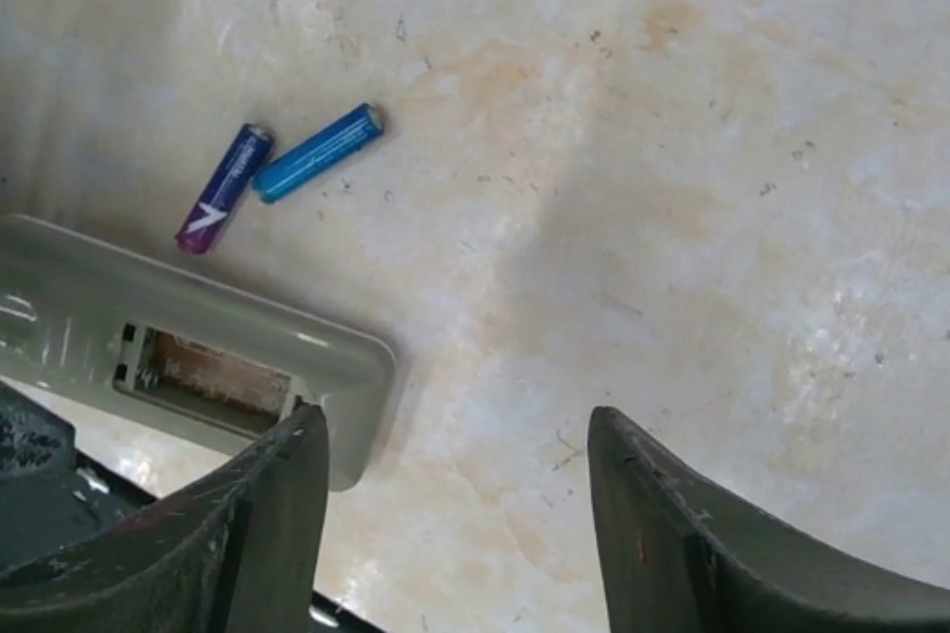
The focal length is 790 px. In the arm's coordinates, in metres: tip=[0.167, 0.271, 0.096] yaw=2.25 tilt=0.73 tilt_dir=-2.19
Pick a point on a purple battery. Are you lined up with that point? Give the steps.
Purple battery: pixel (245, 155)
Going straight down, the gripper lands at: (530, 337)
Error right in the picture ≈ -0.082 m
Error up in the picture ≈ 0.052 m
Picture right, in the arm's axes = (cos(yaw), sin(yaw)) = (cos(2.25), sin(2.25)) = (-0.628, 0.778)
Picture up, in the arm's axes = (-sin(yaw), cos(yaw)) = (-0.778, -0.628)
Move = error right × picture right + error up × picture up = -0.082 × (-0.628, 0.778) + 0.052 × (-0.778, -0.628) = (0.011, -0.096) m
Target = tip + move = (0.167, 0.271) + (0.011, -0.096) = (0.178, 0.175) m
Distance to move = √(0.011² + (-0.096)²) = 0.097 m
Lined up (within 0.02 m)? 0.097 ≥ 0.02, so no
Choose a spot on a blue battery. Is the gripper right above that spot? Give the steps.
Blue battery: pixel (352, 131)
Going straight down, the gripper lands at: (530, 337)
Error right in the picture ≈ -0.049 m
Error up in the picture ≈ 0.059 m
Picture right, in the arm's axes = (cos(yaw), sin(yaw)) = (cos(2.25), sin(2.25)) = (-0.628, 0.778)
Picture up, in the arm's axes = (-sin(yaw), cos(yaw)) = (-0.778, -0.628)
Move = error right × picture right + error up × picture up = -0.049 × (-0.628, 0.778) + 0.059 × (-0.778, -0.628) = (-0.015, -0.075) m
Target = tip + move = (0.167, 0.271) + (-0.015, -0.075) = (0.152, 0.196) m
Distance to move = √((-0.015)² + (-0.075)²) = 0.076 m
Lined up (within 0.02 m)? 0.076 ≥ 0.02, so no
